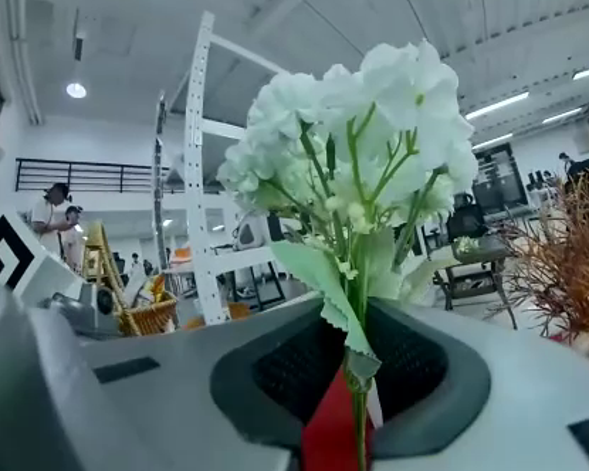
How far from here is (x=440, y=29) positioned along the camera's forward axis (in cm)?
125.9

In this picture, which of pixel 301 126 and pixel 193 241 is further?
pixel 193 241

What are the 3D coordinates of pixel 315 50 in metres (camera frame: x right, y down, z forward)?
(0.103, -1.895, 1.740)

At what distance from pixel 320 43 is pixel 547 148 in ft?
15.926

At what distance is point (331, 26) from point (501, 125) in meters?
4.252

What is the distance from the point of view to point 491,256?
1.030m

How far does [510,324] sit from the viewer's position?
1037 mm

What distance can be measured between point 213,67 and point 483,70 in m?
3.601

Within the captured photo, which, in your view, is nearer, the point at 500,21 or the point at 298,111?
the point at 298,111

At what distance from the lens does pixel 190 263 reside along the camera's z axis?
816mm

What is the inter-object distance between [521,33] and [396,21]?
1.697 metres

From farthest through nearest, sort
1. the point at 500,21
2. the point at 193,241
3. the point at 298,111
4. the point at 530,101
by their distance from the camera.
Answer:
the point at 530,101
the point at 500,21
the point at 193,241
the point at 298,111

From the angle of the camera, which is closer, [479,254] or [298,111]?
[298,111]

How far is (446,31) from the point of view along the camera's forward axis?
127.8 centimetres

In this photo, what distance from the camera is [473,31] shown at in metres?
1.156

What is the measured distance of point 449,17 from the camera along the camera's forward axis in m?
1.089

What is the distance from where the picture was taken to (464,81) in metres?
2.052

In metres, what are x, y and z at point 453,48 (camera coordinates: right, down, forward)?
(1.802, -2.264, 1.497)

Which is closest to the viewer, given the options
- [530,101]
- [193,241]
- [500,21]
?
[193,241]

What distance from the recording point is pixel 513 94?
84.63 inches

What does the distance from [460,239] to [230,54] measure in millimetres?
1793

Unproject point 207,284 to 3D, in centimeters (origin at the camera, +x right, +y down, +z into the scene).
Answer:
(-23.1, 13.1, 59.0)

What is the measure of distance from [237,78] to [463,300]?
2583 millimetres
